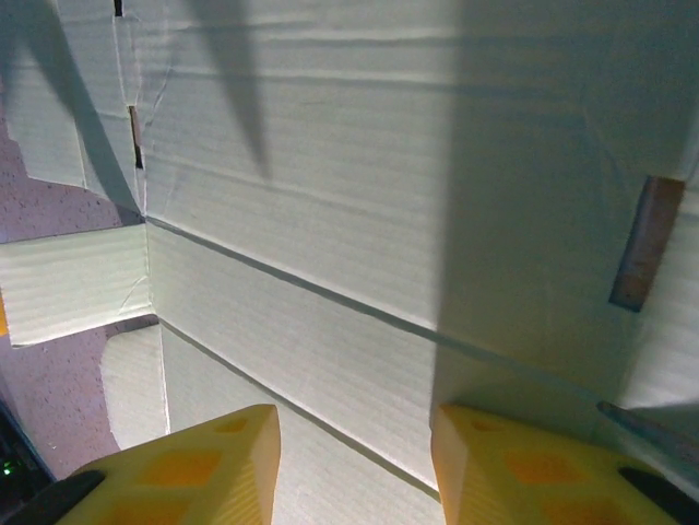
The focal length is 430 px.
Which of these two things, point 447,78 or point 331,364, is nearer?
point 447,78

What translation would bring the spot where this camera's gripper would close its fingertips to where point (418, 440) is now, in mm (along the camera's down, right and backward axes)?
(6, 14, -6)

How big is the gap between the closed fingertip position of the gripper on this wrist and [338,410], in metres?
0.022

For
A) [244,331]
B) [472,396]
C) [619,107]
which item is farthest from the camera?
[244,331]

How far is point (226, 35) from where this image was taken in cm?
10.6

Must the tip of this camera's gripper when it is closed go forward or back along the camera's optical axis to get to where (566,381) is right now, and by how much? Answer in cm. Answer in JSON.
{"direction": "back", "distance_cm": 1.8}

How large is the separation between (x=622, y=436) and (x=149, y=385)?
173mm

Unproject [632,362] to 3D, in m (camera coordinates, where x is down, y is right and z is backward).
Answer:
(0.015, 0.045, -0.068)

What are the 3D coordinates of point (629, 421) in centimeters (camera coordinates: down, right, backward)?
(2.6, 4.6, -7.0)

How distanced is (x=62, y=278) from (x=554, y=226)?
0.145m

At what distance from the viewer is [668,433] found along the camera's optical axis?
0.220ft

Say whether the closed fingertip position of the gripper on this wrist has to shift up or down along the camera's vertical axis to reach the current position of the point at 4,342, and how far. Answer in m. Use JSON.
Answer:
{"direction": "down", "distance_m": 0.029}

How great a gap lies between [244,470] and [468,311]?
49 mm

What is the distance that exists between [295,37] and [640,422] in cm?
9.9

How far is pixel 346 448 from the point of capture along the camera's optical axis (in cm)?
11.5

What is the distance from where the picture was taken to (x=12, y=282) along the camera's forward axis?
0.127 m

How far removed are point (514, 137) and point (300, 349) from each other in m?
0.076

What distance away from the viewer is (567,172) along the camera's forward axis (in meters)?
0.067

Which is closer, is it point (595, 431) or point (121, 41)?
point (595, 431)

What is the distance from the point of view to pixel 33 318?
0.437 feet

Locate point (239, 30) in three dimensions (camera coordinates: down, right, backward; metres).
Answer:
(-0.057, -0.027, -0.103)

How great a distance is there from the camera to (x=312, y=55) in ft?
0.300

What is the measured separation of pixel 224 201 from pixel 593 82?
0.309 ft

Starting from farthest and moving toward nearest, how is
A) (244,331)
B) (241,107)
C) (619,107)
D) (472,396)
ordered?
1. (244,331)
2. (241,107)
3. (472,396)
4. (619,107)

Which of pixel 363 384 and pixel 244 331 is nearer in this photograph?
pixel 363 384

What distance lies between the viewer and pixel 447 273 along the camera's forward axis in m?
0.084

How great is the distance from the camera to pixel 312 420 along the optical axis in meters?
0.121
